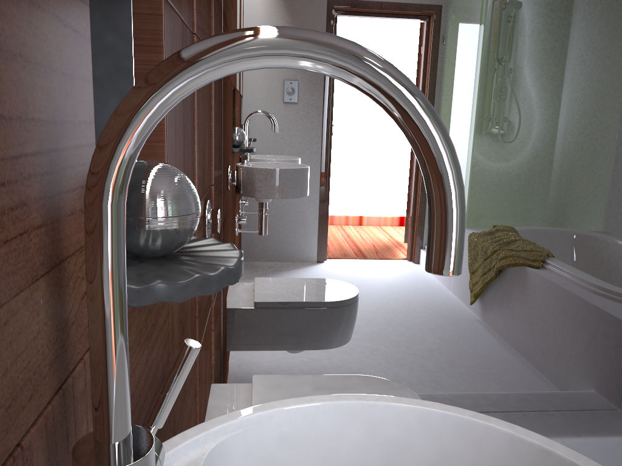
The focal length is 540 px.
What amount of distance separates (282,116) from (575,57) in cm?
93

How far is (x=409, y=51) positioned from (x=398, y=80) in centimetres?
148

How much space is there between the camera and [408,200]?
1.72 metres

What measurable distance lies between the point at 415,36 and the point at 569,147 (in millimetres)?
618

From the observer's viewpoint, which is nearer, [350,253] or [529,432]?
[529,432]

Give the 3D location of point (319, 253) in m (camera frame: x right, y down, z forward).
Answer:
(0.03, 0.07, 1.73)

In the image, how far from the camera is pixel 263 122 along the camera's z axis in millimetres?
1630

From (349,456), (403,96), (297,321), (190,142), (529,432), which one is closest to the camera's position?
(403,96)

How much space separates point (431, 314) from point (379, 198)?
44 cm

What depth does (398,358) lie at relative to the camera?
1835 mm

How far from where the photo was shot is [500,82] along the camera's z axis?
1672 millimetres

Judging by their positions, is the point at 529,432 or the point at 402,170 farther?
the point at 402,170

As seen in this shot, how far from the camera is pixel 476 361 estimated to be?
6.12 ft

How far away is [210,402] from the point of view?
4.49ft

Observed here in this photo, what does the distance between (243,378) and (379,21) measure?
47.6 inches

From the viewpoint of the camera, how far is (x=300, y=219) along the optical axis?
5.59 ft

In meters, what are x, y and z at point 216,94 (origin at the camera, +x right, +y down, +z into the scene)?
(-0.24, -0.36, 1.40)

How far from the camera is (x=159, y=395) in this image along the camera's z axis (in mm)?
328

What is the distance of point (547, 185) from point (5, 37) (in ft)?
5.77

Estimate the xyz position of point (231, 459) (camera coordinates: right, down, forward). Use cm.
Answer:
(-7, 20, 47)

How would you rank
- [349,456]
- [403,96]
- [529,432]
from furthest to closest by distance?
1. [349,456]
2. [529,432]
3. [403,96]

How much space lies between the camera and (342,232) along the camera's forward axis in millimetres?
1725

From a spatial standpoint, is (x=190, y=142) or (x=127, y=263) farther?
(x=190, y=142)
